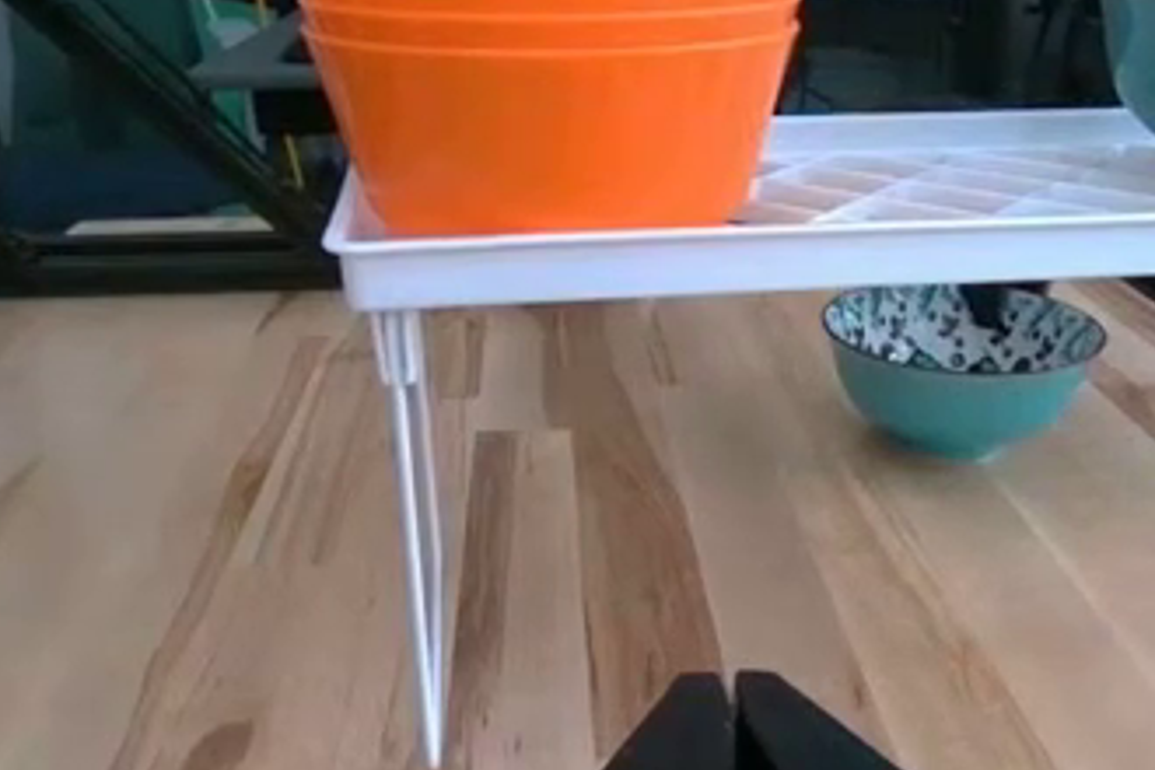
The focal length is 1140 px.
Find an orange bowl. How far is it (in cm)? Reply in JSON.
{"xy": [505, 138], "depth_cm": 25.4}
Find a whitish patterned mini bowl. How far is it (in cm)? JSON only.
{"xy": [964, 379], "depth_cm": 45.6}
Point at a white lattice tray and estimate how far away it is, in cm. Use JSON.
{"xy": [831, 229], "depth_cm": 26.5}
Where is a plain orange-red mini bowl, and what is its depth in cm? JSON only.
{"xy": [659, 29], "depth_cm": 25.3}
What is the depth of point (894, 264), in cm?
27.2
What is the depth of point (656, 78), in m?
0.259
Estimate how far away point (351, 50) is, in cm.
25.6
